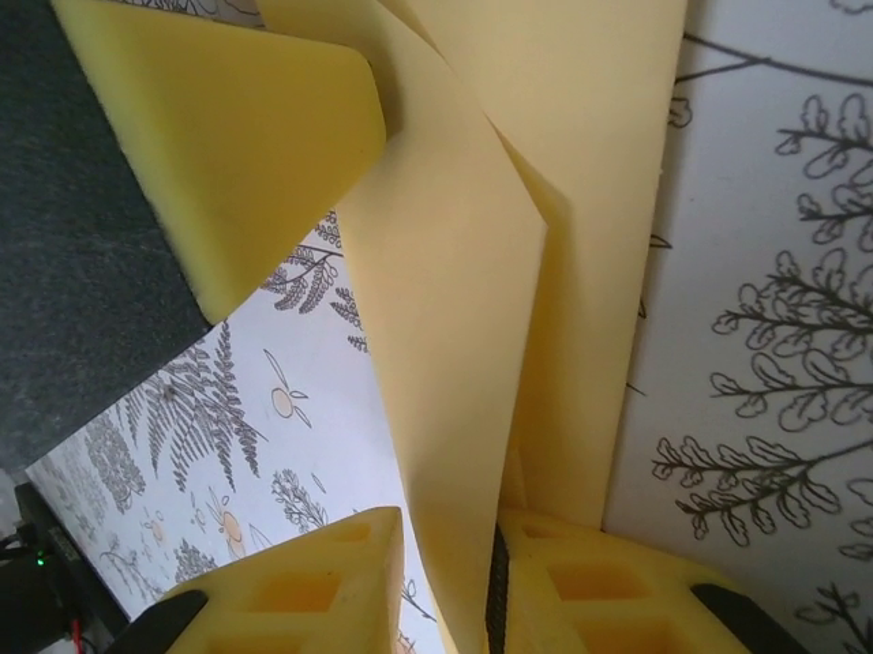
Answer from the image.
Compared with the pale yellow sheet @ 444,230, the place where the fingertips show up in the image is lower.
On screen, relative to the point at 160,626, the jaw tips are higher.
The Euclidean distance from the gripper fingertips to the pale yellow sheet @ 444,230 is 52 mm.
